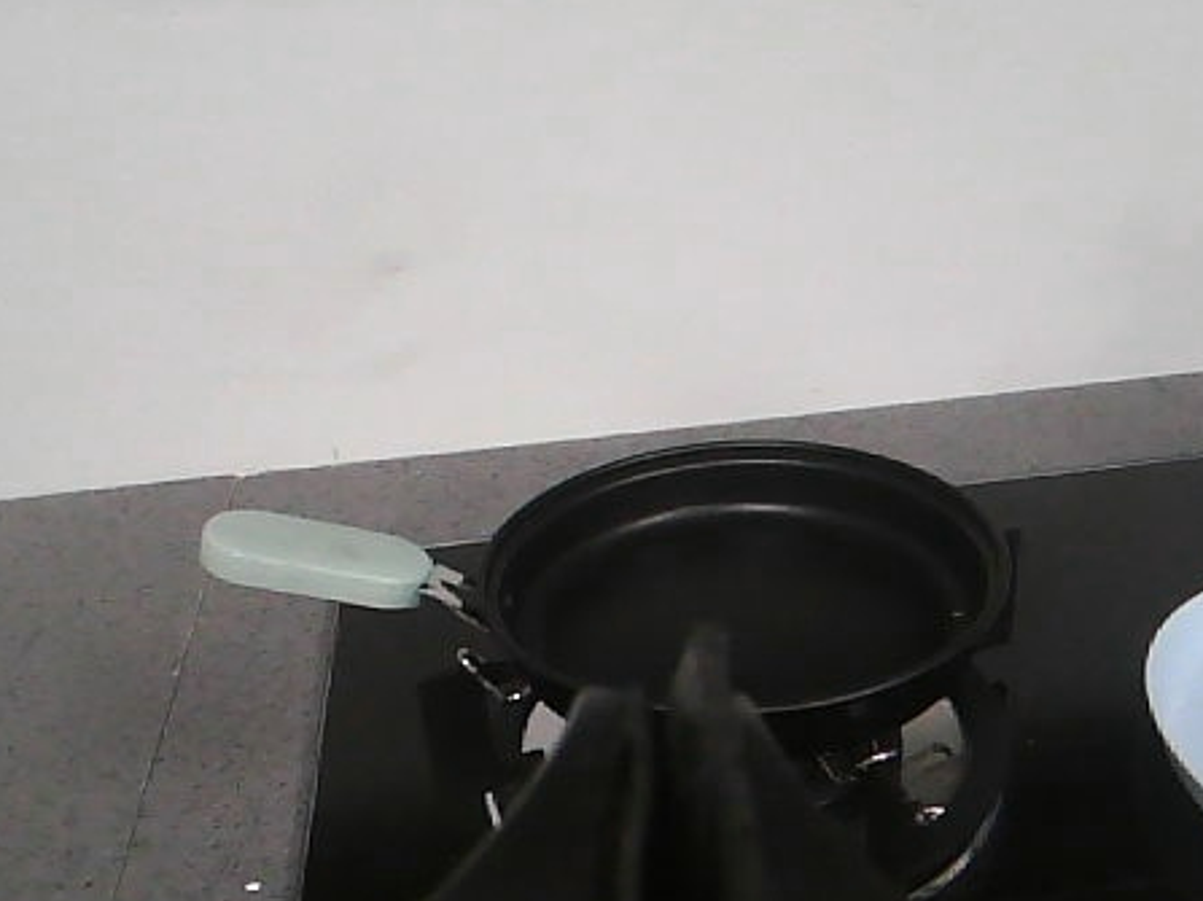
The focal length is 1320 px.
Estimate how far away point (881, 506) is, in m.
0.467
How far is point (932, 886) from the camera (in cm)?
40.1
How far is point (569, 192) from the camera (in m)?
0.633
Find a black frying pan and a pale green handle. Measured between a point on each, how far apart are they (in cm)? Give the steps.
Black frying pan: pixel (851, 574), depth ≈ 45.0 cm
Pale green handle: pixel (254, 547), depth ≈ 37.8 cm
Offset across the image ≈ 18.1 cm
Depth offset = 45.0 - 37.8 = 7.2 cm
Total distance = √(offset across the image² + depth offset²) = √(18.1² + 7.2²) = 19.5 cm
